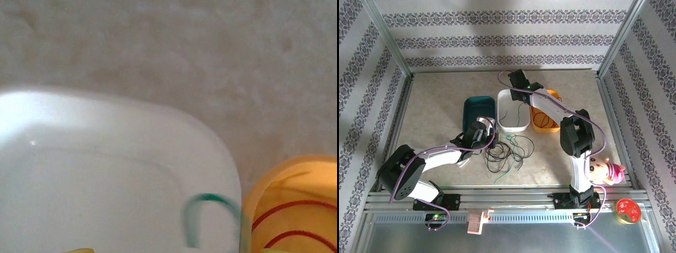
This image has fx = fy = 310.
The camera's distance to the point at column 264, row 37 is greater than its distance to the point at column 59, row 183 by 7.0 cm.
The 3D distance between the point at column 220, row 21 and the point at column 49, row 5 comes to 14.5 cm.
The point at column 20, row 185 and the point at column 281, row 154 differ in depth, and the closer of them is the point at column 20, row 185.
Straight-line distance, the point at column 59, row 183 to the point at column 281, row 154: 17.0 cm.
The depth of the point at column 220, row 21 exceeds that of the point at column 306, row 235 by 5.8 cm.
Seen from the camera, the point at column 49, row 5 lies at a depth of 26.5 cm.
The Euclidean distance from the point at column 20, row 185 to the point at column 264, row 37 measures 23.3 cm.
